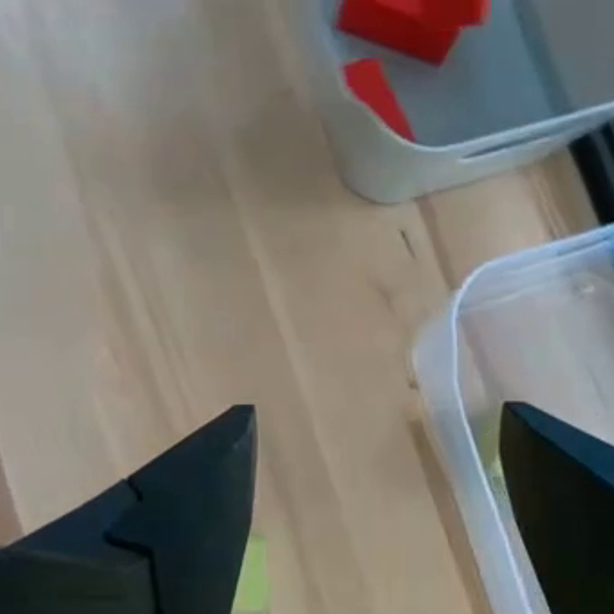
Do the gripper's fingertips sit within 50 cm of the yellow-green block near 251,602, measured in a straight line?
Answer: yes
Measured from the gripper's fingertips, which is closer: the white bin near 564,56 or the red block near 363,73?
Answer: the red block
